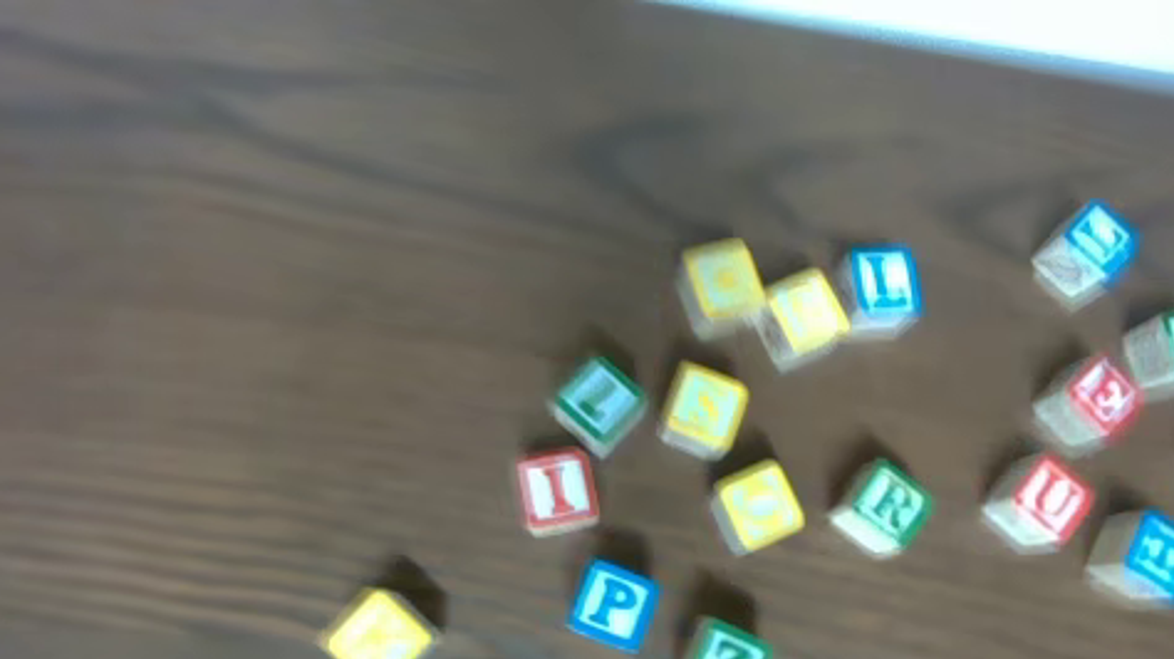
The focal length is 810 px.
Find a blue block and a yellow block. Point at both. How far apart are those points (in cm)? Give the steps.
Blue block: pixel (617, 595), depth ≈ 33.3 cm
Yellow block: pixel (375, 640), depth ≈ 31.9 cm
Offset in the image plane ≈ 9.7 cm
Depth offset = 33.3 - 31.9 = 1.4 cm
Total distance = √(offset in the image plane² + depth offset²) = √(9.7² + 1.4²) = 9.8 cm
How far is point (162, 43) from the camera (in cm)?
39.6
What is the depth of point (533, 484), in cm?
33.9
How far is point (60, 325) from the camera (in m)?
0.362
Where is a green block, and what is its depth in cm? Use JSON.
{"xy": [729, 655], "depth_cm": 33.3}
